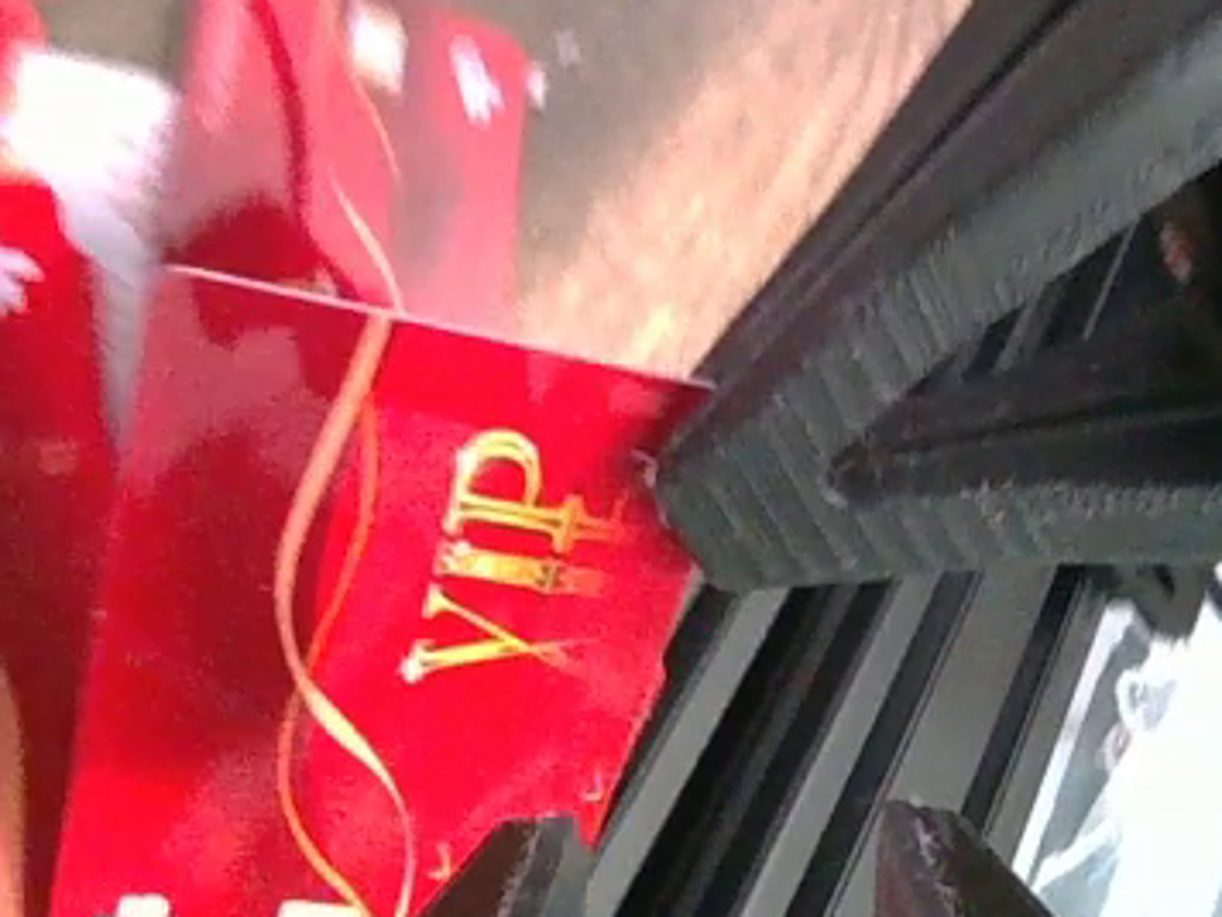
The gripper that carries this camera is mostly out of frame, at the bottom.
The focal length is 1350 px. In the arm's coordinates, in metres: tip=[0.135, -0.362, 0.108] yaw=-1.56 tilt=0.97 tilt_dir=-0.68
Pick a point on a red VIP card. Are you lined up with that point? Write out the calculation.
Red VIP card: pixel (393, 578)
Where the gripper would land if lowered vertically: (346, 854)
Gap right in the image ≈ -0.006 m (measured parallel to the ground, though from here the point appears right of the landing spot)
Gap up in the image ≈ 0.026 m
Image right, in the arm's axes = (cos(yaw), sin(yaw)) = (cos(-1.56), sin(-1.56)) = (0.011, -1.000)
Image up, in the arm's axes = (-sin(yaw), cos(yaw)) = (1.000, 0.011)
Move = gap right * image right + gap up * image up = -0.006 * (0.011, -1.000) + 0.026 * (1.000, 0.011) = (0.026, 0.006) m
Target = tip + move = (0.135, -0.362) + (0.026, 0.006) = (0.161, -0.356) m
Distance to move = sqrt(0.026^2 + 0.006^2) = 0.027 m
Lined up (within 0.02 m)? 0.027 >= 0.02, so no
